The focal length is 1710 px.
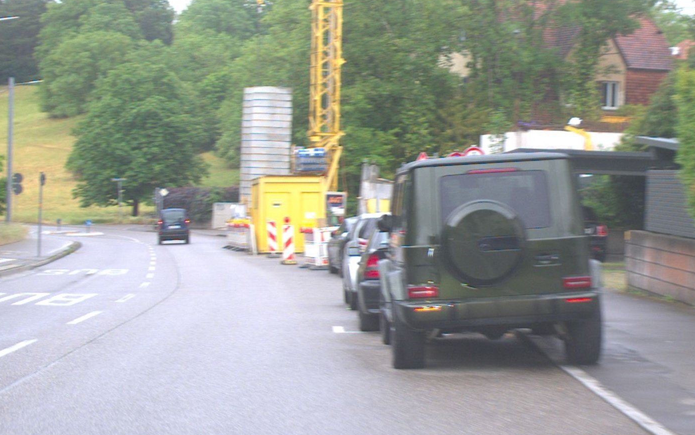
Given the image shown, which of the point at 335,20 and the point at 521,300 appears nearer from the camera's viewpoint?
the point at 521,300

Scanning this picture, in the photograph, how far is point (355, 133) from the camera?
73.2 metres

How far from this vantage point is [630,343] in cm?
1810

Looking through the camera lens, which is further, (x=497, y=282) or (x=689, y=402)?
(x=497, y=282)

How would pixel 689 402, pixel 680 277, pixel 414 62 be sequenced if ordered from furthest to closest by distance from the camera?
pixel 414 62
pixel 680 277
pixel 689 402

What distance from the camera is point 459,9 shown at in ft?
252

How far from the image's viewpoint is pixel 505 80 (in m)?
78.9

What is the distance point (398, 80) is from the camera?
7762 centimetres

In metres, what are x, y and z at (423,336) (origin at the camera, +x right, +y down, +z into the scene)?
(0.70, 1.08, 15.70)

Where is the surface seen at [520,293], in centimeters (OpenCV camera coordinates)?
(156, 68, 1538)

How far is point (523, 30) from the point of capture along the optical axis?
76.8 m

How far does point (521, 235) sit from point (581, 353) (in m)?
1.60

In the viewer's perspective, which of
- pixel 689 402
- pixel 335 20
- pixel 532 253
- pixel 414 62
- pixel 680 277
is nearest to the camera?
pixel 689 402

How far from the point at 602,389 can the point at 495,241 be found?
171 centimetres

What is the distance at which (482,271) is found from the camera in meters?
15.1

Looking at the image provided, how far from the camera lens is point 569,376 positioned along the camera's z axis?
15474mm

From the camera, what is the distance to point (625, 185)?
48287 mm

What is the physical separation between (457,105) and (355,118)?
5240mm

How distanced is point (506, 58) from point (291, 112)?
12659 millimetres

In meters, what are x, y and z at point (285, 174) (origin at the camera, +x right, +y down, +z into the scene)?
(-2.59, -1.78, 71.22)

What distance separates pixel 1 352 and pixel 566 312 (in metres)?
6.42

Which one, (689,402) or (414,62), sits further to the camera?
(414,62)

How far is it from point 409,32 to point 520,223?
6316cm
